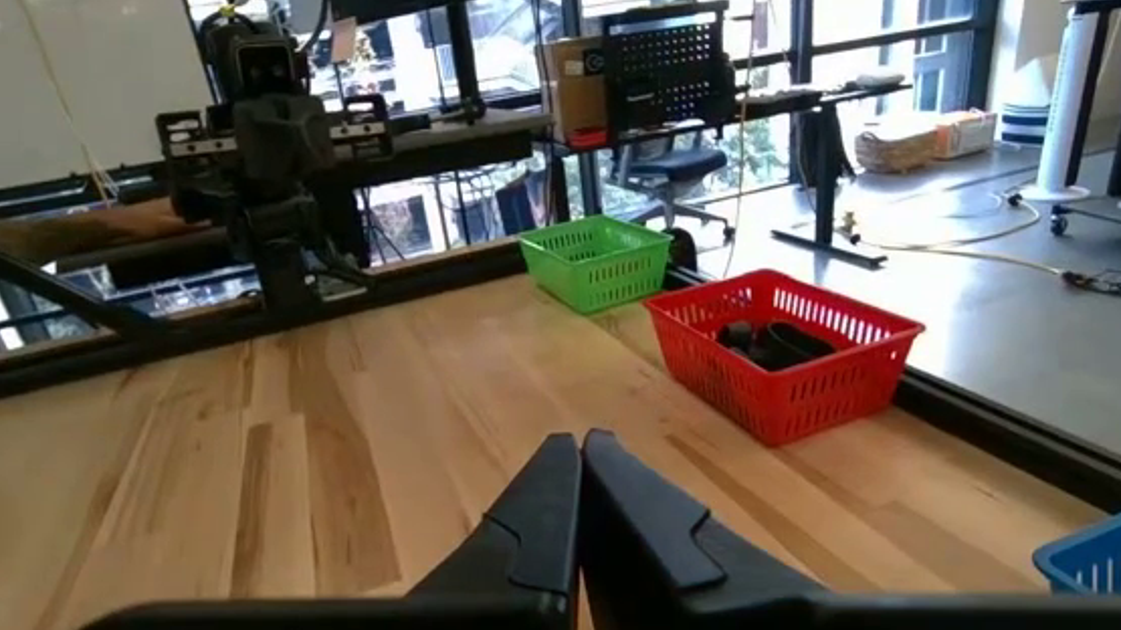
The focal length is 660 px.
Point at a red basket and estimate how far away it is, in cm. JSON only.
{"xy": [784, 404], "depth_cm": 37.3}
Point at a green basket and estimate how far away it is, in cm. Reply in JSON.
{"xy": [592, 279], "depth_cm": 61.4}
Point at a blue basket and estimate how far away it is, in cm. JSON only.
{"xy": [1099, 562], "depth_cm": 22.2}
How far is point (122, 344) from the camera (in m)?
0.690
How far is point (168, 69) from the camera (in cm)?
268.1
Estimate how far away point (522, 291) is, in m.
0.723
